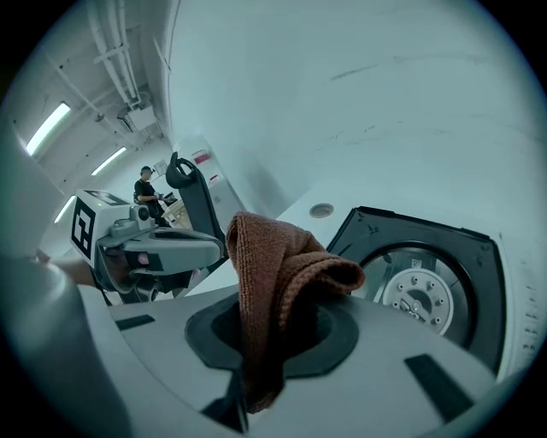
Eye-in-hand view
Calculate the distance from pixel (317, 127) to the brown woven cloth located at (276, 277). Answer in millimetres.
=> approx. 392 mm
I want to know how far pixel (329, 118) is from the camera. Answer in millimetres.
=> approx. 268 mm
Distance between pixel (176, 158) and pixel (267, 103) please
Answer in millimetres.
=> approx. 494 mm
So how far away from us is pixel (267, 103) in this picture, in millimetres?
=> approx. 357 mm
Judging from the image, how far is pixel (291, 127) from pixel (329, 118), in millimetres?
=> approx. 135 mm
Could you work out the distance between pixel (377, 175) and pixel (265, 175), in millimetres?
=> approx. 510 mm
